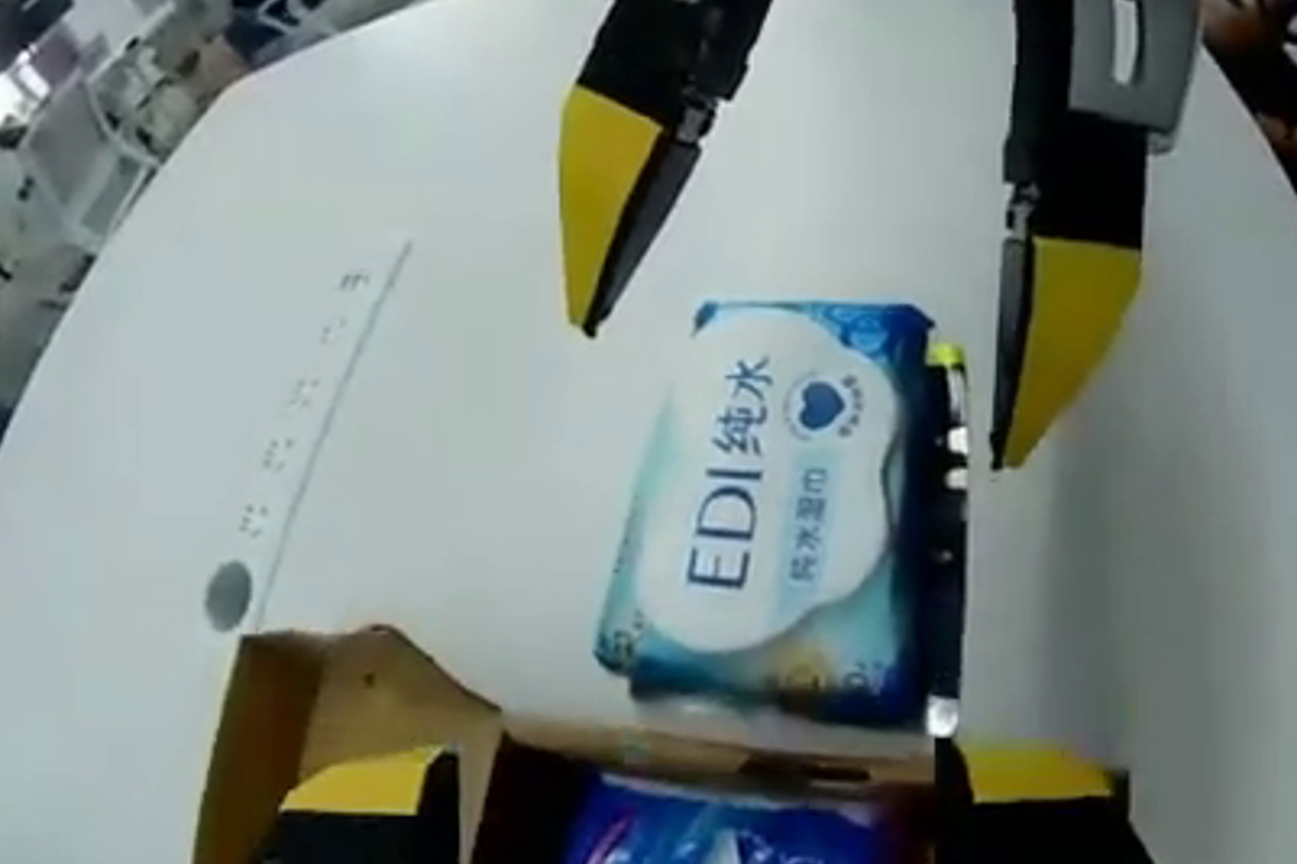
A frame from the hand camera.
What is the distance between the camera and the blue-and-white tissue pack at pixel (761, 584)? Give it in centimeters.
about 18.8 cm
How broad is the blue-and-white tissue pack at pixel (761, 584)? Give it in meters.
about 0.087 m
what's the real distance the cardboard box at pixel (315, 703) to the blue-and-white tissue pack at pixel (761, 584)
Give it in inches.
about 8.0 in
